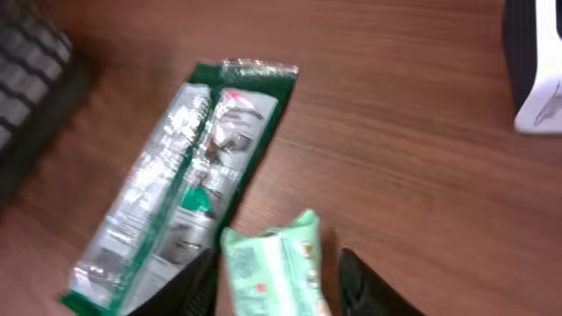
Q: Forward gap along the gripper's axis between gripper tips and the packet?
A: about 76 mm
Q: The gripper must shift which way to line up with the scanner, left or right?
A: right
Q: From the tips of the fingers, how far forward along the approach axis is the scanner?
A: about 107 mm
Q: I need to point straight at the packet. How much left/right, how much up/down?
A: left by 4 mm / down by 85 mm
Q: For pointing straight at the scanner, is the needed shift up or down in the camera frame?
A: up
